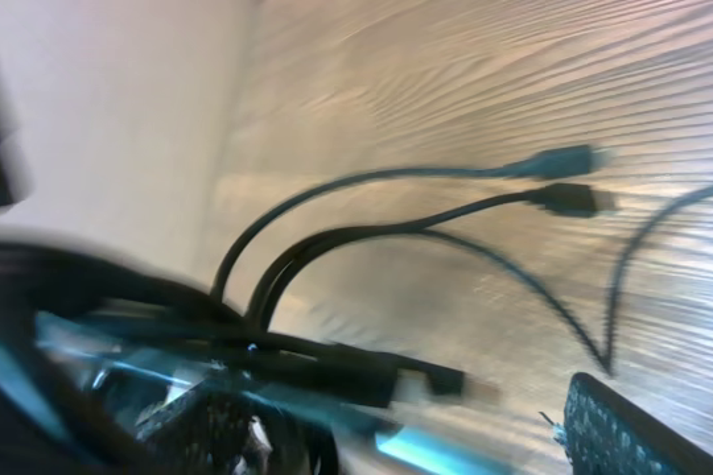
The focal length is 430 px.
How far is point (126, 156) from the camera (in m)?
0.775
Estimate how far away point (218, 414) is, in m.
0.074
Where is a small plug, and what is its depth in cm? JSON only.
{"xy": [575, 199], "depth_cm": 31.3}
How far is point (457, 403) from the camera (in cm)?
35.4
